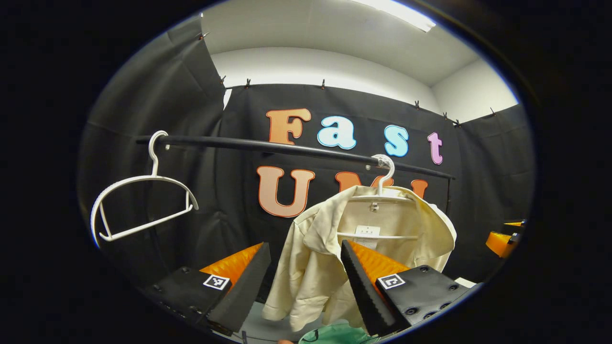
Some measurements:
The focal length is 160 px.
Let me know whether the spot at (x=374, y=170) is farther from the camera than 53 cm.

yes

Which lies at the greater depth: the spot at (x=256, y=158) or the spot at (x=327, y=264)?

the spot at (x=256, y=158)

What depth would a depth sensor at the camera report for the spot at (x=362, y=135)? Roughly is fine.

87 cm

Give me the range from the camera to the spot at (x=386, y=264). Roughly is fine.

8 cm

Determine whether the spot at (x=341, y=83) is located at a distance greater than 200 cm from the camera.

no

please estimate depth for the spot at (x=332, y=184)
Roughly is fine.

81 cm

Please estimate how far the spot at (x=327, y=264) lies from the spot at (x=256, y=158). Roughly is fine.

74 cm

